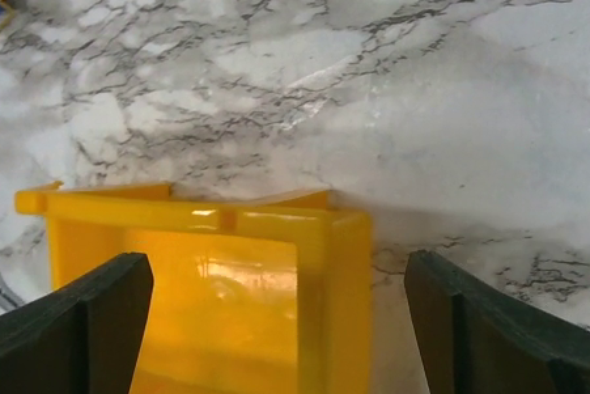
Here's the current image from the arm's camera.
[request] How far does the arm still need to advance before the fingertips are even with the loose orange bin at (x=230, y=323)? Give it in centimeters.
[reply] 4.0 cm
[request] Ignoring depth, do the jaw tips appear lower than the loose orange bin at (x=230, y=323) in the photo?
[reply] No
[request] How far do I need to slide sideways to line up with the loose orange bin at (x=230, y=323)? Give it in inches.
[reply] Left: 1.1 in
